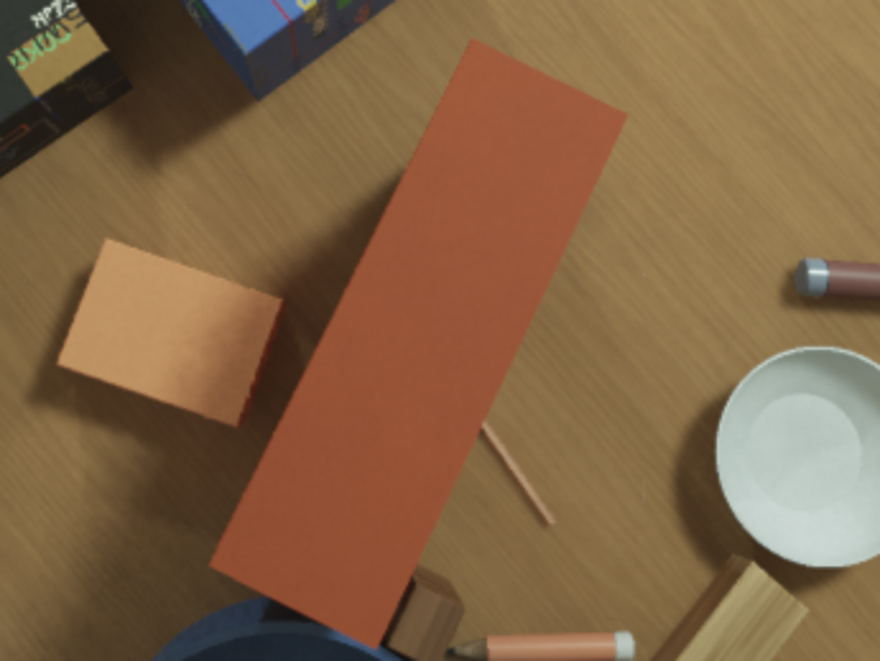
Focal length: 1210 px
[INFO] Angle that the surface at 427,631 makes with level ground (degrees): 0
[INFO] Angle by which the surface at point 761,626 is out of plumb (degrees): 90
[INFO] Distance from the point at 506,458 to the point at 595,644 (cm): 9.4
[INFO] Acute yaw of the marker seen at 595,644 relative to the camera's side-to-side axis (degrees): 1
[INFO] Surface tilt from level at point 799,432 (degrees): 0
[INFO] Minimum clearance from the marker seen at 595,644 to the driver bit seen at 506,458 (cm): 4.9
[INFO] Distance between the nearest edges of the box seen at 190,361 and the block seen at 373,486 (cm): 2.2
